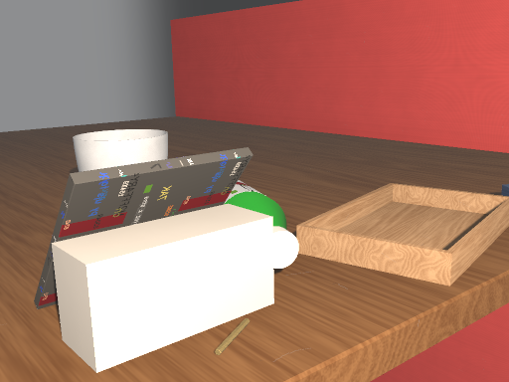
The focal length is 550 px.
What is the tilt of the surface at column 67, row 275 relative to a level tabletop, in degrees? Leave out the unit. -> 90
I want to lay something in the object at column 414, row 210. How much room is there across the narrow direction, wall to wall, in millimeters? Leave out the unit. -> 126
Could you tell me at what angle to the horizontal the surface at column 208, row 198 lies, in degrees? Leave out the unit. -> 49
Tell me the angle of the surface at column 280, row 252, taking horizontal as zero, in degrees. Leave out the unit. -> 90
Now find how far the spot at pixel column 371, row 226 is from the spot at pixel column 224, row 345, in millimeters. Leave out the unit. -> 267
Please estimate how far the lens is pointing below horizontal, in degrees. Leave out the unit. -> 13
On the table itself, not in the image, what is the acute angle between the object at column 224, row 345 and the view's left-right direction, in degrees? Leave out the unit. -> 67
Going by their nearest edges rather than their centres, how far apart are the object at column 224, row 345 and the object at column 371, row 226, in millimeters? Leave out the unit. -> 134
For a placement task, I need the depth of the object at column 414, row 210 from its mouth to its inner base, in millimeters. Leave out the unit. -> 21
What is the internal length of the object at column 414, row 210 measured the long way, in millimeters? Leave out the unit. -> 196
